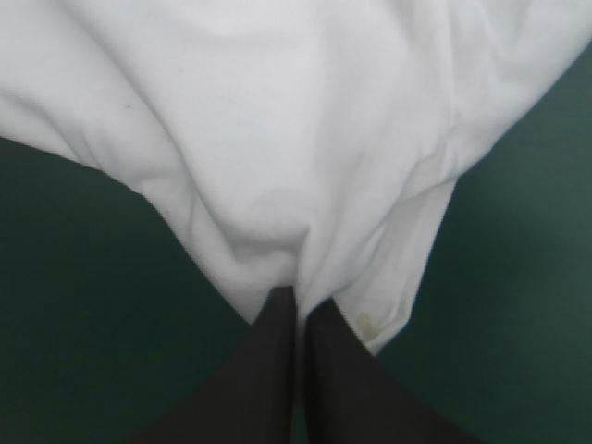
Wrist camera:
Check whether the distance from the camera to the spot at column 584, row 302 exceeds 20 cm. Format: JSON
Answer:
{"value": false}
